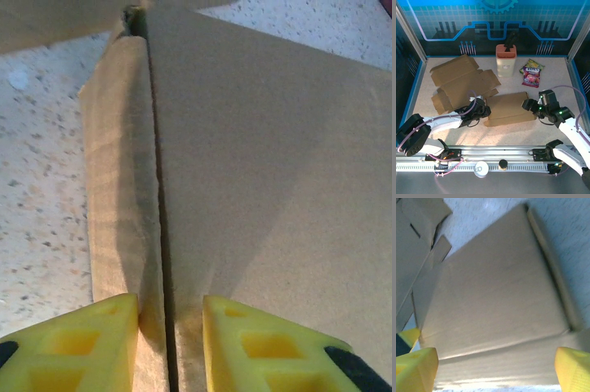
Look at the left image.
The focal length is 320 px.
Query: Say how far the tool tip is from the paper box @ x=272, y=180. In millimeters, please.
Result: 61 millimeters.
